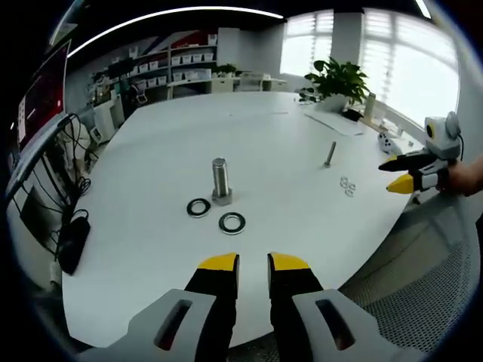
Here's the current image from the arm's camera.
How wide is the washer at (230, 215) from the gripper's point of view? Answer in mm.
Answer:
Approximately 37 mm.
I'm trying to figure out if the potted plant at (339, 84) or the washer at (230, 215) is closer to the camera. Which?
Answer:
Closer: the washer
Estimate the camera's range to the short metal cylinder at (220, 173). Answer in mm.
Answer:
The depth is 207 mm.
